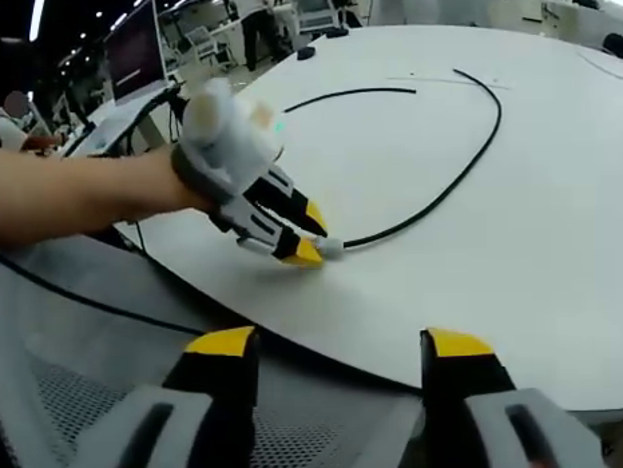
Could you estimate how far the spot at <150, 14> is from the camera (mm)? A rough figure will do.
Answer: 442 mm
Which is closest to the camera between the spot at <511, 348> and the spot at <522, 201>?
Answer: the spot at <511, 348>
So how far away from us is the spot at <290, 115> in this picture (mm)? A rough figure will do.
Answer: 555 mm
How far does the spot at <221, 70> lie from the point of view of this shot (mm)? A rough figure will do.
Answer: 4107 mm
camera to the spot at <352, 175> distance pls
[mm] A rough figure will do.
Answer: 382 mm
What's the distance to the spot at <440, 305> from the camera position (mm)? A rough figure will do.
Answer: 239 mm
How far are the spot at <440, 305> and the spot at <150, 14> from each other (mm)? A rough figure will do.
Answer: 812 mm
